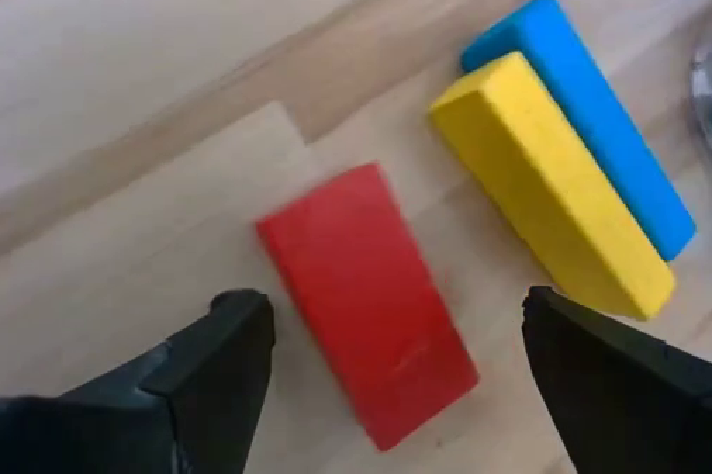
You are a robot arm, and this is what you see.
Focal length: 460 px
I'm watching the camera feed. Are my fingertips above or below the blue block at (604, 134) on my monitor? below
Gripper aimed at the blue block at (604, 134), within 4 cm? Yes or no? no
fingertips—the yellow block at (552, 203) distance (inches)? about 1.7 in
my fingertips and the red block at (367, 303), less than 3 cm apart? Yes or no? yes
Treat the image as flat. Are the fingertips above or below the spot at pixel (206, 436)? above
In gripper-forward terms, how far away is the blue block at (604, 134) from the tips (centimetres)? about 0.9 cm
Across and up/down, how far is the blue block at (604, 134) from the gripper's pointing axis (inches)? right by 1.8 in, up by 1.5 in
